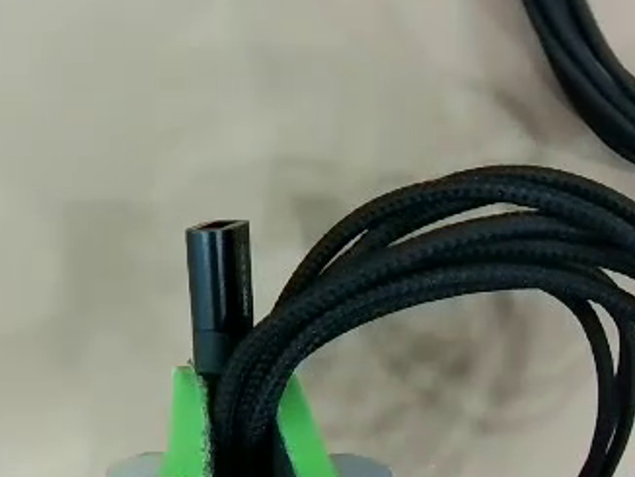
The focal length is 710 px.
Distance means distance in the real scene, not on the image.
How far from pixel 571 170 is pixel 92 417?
6.51 inches

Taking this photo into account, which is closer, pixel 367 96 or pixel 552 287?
pixel 552 287

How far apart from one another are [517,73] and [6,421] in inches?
7.63

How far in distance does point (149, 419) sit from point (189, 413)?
0.094 metres

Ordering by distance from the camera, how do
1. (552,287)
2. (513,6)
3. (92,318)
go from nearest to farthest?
(552,287), (513,6), (92,318)

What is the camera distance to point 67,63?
0.590 feet

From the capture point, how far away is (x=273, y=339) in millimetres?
127

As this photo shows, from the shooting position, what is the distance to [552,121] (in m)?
0.186

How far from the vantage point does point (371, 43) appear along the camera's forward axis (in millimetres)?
180

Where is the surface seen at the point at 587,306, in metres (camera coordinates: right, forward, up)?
(0.066, 0.164, -0.016)

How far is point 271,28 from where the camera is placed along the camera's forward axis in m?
0.178

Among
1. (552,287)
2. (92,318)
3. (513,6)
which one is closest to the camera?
(552,287)

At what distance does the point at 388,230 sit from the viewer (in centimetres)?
14.0

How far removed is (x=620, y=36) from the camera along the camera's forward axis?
17.8cm

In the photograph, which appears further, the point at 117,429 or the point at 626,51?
the point at 117,429

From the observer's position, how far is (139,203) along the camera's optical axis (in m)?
0.193

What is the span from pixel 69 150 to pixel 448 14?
0.363 ft

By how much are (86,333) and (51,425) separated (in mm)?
39

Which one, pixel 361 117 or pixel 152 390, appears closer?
pixel 361 117

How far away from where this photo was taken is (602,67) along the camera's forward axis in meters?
0.164

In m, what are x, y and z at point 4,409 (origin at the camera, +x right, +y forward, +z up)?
(-0.103, 0.214, -0.058)

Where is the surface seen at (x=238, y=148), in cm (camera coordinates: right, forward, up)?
(-2.1, 18.8, 2.4)

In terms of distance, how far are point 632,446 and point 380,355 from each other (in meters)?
0.097
